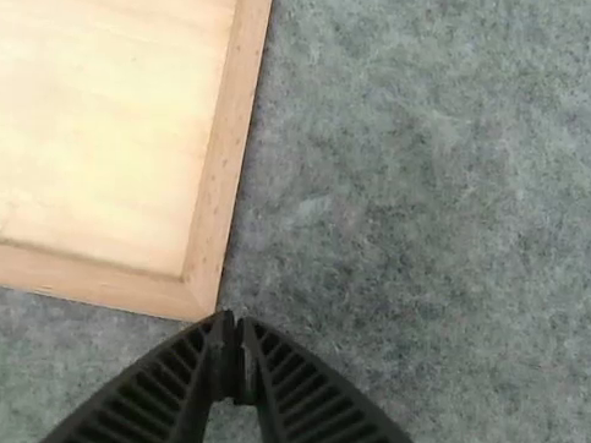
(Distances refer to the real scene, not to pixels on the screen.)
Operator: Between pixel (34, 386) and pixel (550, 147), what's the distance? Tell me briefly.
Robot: Estimated: 19.9 centimeters.
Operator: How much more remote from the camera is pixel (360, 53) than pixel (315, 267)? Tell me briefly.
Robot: Around 2.6 centimeters, I think.
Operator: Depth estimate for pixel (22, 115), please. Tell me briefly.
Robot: The camera is 15.6 centimeters from pixel (22, 115).
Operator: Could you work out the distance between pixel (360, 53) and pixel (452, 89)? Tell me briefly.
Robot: Close to 3.9 centimeters.
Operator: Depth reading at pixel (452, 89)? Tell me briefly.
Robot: 21.2 centimeters.
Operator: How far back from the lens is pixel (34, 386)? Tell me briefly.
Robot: I'd estimate 14.1 centimeters.
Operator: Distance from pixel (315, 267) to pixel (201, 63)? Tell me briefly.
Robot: Somewhere around 7.5 centimeters.
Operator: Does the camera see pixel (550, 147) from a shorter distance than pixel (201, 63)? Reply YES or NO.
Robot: NO
